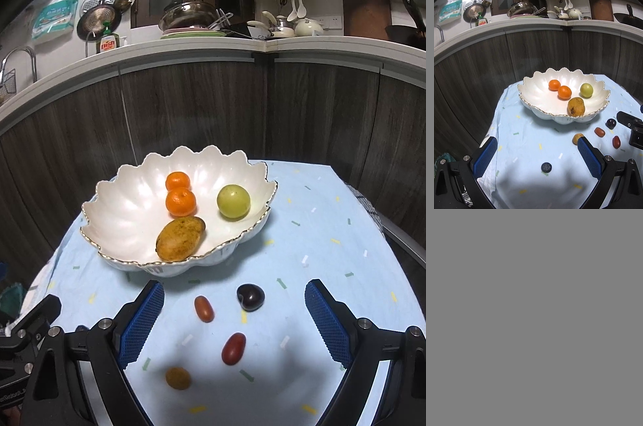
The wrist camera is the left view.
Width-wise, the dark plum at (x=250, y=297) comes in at 2.7cm.
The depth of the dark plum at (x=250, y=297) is 19.1cm.
